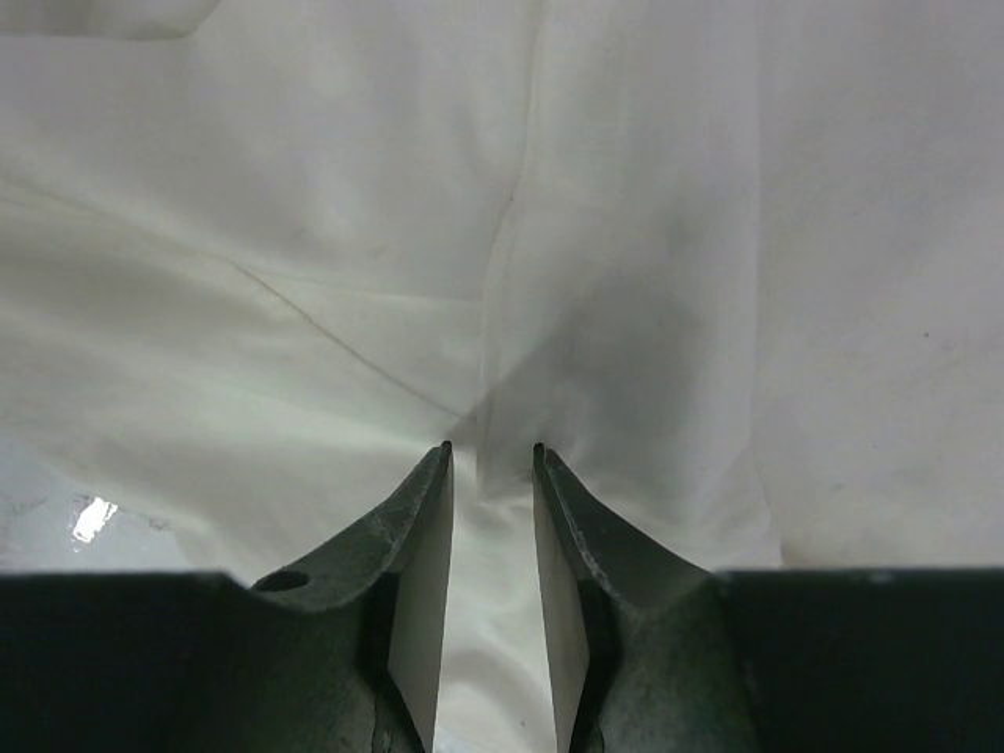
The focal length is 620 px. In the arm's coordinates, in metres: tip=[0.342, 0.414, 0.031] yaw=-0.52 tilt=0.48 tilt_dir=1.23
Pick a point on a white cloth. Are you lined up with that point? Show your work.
White cloth: at (681, 242)
Where the gripper would land: (495, 438)
Error right in the image: about 0.043 m
Error up in the image: about 0.052 m
Image right, in the arm's axes = (cos(yaw), sin(yaw)) = (cos(-0.52), sin(-0.52)) = (0.868, -0.497)
Image up, in the arm's axes = (-sin(yaw), cos(yaw)) = (0.497, 0.868)
Move = error right * image right + error up * image up = 0.043 * (0.868, -0.497) + 0.052 * (0.497, 0.868) = (0.063, 0.024) m
Target = tip + move = (0.342, 0.414) + (0.063, 0.024) = (0.405, 0.438) m
Length of the move = sqrt(0.063^2 + 0.024^2) = 0.067 m
Lined up (within 0.02 m)? 0.067 >= 0.02, so no
